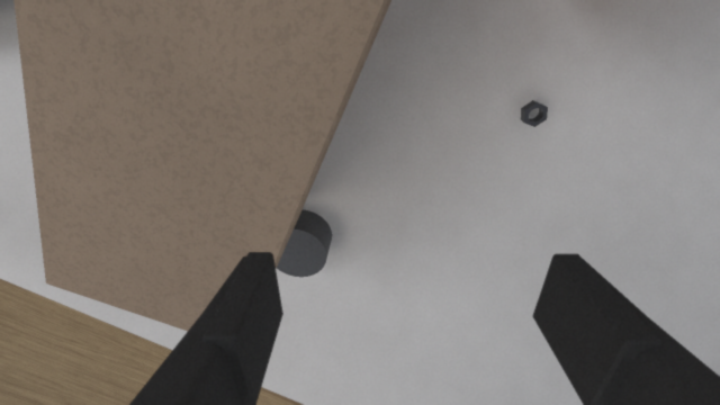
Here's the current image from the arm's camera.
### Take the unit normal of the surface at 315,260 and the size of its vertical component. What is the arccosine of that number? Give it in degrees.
0 deg

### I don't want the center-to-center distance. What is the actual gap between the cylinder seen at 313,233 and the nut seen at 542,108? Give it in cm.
15.2 centimeters

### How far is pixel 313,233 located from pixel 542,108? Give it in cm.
16.6 centimeters

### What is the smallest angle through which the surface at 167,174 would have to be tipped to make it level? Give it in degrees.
0 deg

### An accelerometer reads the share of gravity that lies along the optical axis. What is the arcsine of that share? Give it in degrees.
59 deg

